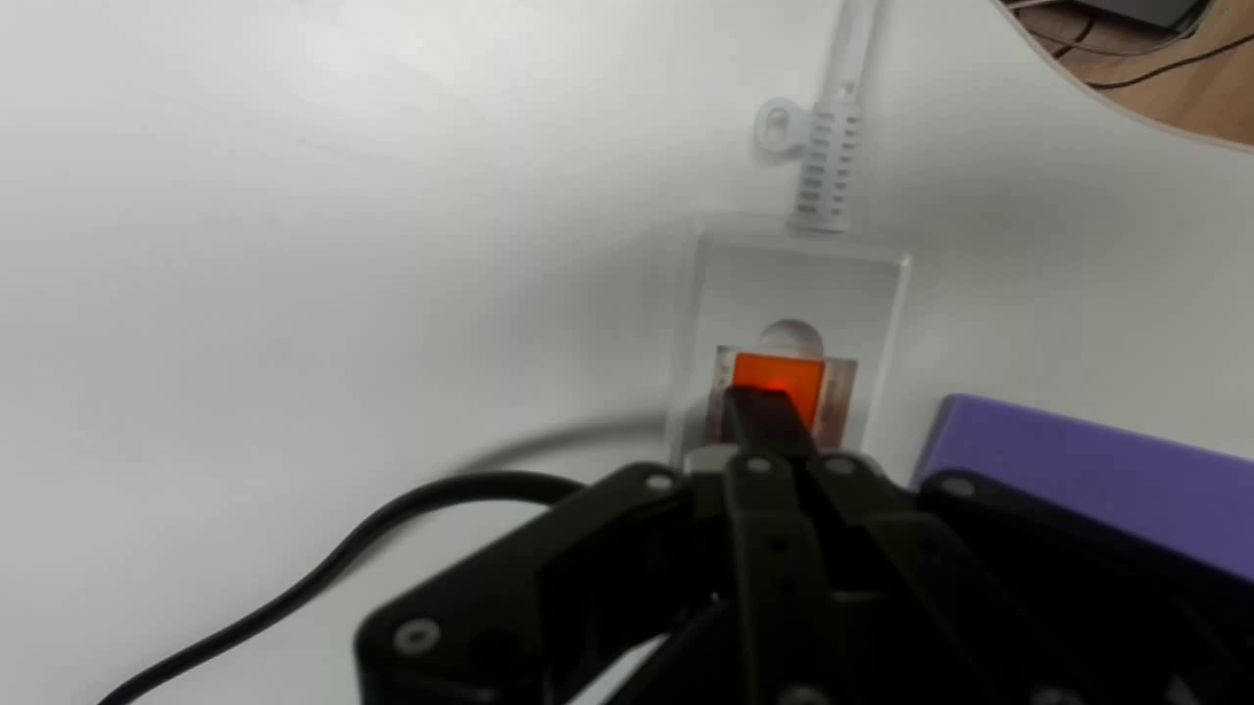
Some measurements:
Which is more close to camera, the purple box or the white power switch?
white power switch
